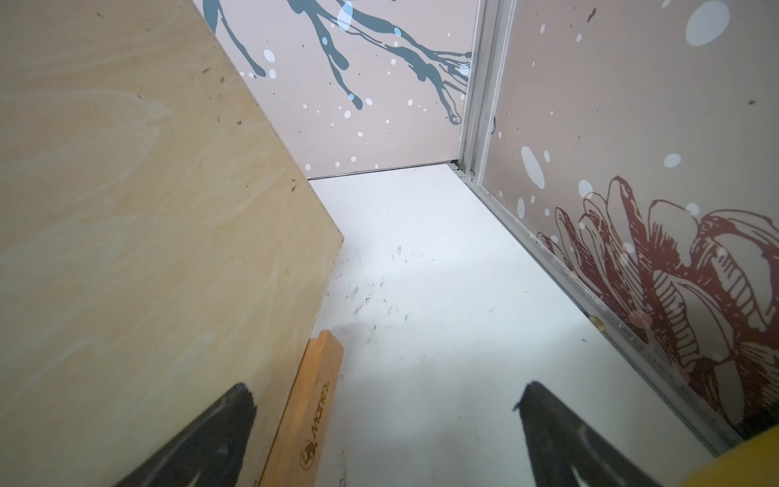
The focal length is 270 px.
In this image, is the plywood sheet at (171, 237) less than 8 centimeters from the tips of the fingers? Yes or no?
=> no
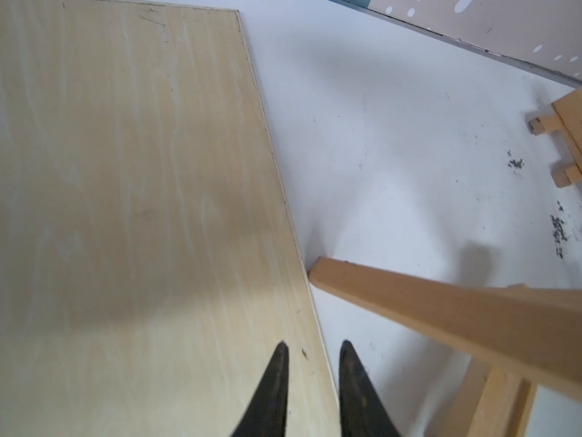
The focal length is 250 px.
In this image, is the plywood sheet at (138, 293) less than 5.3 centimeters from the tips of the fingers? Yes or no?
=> no
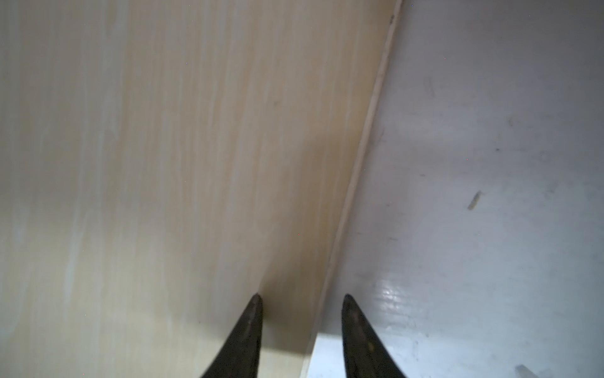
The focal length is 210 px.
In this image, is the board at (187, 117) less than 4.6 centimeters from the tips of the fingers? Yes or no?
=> no
